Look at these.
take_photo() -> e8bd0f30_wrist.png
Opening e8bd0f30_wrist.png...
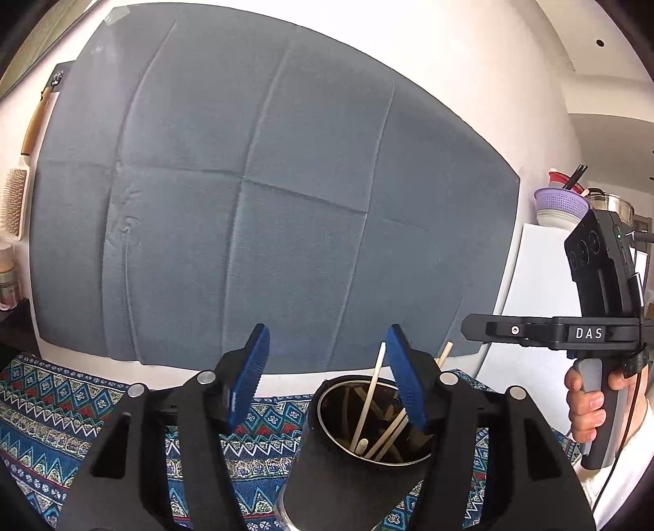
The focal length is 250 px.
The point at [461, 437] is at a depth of 5 centimeters.
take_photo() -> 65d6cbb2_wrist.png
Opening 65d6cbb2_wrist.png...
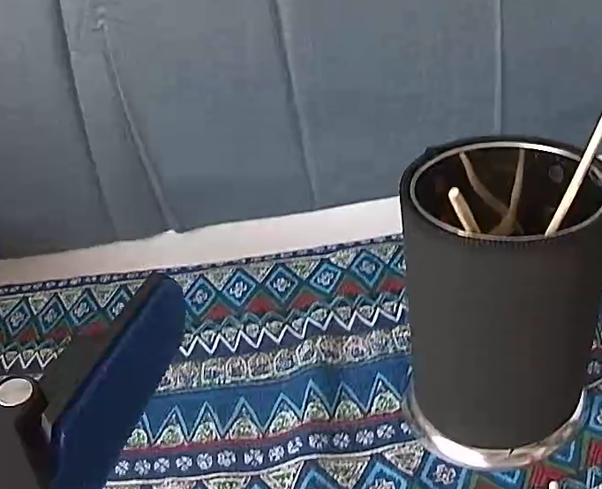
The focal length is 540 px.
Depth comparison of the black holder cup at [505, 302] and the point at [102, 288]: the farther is the point at [102, 288].
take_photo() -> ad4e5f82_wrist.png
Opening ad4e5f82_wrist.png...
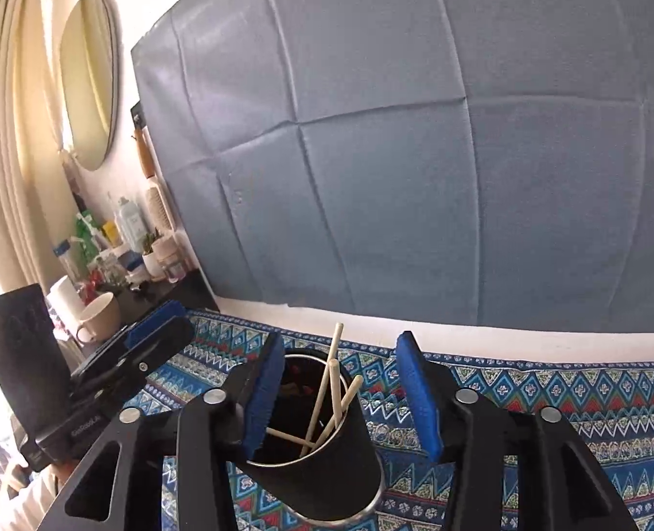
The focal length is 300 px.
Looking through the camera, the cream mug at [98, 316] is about 45 centimeters away.
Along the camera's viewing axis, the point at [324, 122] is 33 centimeters out.
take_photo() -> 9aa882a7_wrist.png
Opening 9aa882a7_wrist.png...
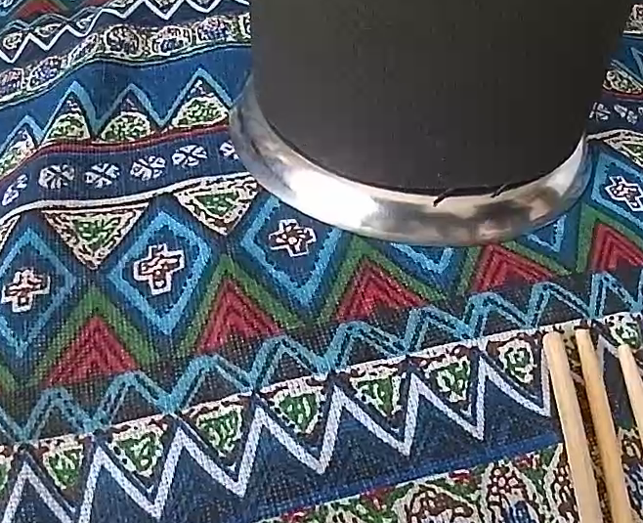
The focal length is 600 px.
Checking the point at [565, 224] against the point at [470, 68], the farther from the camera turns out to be the point at [565, 224].
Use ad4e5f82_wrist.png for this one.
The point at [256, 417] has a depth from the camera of 8 centimeters.
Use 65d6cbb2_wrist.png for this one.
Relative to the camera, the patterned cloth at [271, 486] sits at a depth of 31 centimeters.
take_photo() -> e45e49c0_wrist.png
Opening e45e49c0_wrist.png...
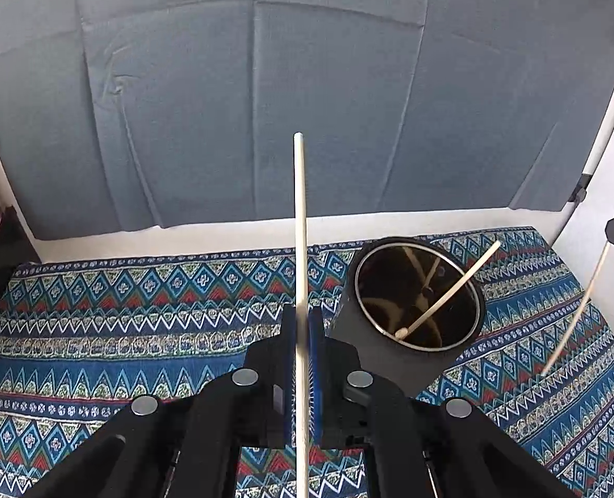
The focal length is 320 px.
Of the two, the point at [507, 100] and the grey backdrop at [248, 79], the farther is the point at [507, 100].
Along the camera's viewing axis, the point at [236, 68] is 31 centimeters out.
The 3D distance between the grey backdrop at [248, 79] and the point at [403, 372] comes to 33 centimeters.
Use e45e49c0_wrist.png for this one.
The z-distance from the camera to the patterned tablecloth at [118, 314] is 34 centimeters.
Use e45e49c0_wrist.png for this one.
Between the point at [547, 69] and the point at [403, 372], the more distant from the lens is the point at [547, 69].
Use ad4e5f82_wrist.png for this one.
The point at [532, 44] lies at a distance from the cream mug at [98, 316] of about 77 centimeters.
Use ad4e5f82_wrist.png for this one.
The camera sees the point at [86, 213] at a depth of 81 centimeters.
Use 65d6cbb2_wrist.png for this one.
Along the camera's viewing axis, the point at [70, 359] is 9 centimeters out.
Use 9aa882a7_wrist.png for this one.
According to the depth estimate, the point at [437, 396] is 13 centimeters from the camera.
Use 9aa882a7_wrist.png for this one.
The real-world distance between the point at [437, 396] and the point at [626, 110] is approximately 15 centimeters.
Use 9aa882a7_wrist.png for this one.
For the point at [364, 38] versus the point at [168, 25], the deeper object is the point at [168, 25].
